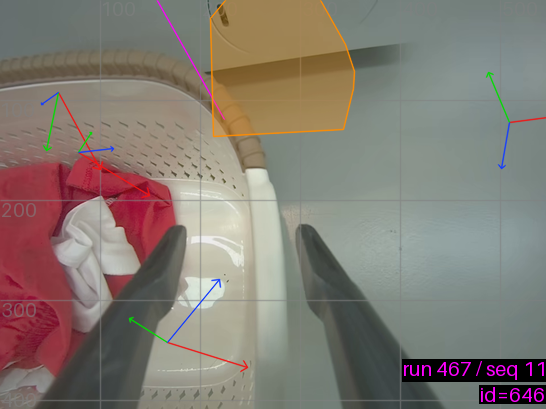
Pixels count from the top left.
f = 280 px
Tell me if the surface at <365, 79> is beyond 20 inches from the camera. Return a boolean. False
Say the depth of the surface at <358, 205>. 9 inches
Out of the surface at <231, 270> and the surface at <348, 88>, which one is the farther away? The surface at <348, 88>
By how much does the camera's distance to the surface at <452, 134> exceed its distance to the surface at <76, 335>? 2 inches
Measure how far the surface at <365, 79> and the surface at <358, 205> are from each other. 4 inches
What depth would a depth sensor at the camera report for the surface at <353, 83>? 9 inches
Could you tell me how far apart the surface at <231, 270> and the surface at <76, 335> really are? 4 inches
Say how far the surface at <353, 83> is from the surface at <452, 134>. 3 inches
